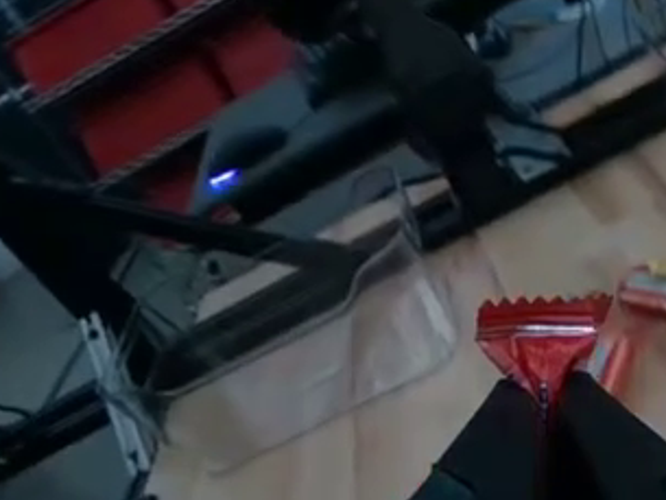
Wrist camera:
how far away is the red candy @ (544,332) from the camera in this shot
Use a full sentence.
The red candy @ (544,332) is at a depth of 106 mm.

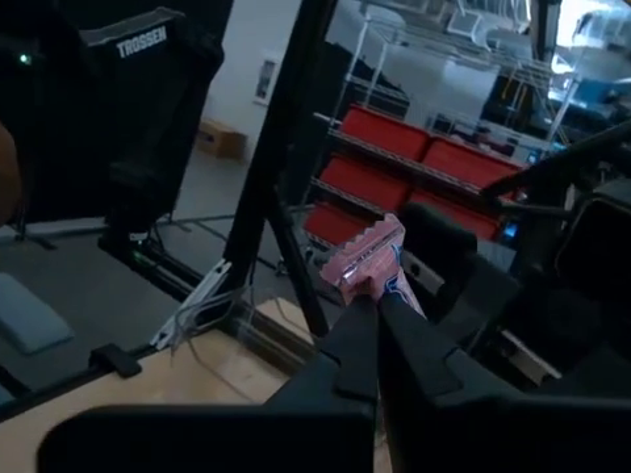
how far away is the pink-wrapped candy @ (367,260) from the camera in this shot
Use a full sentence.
The pink-wrapped candy @ (367,260) is at a depth of 114 mm.

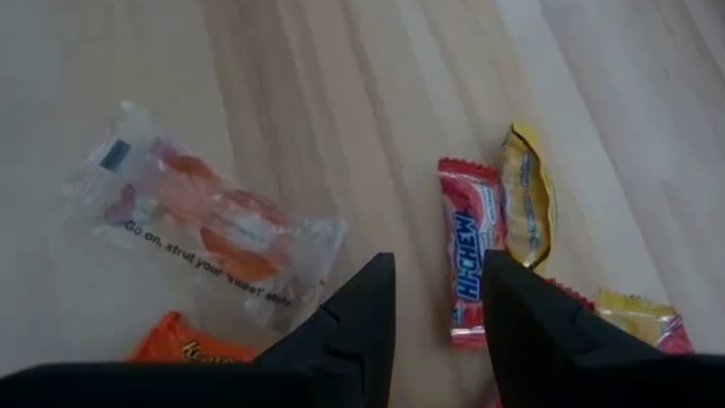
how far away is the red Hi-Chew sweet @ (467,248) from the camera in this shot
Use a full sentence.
The red Hi-Chew sweet @ (467,248) is at a depth of 139 mm.

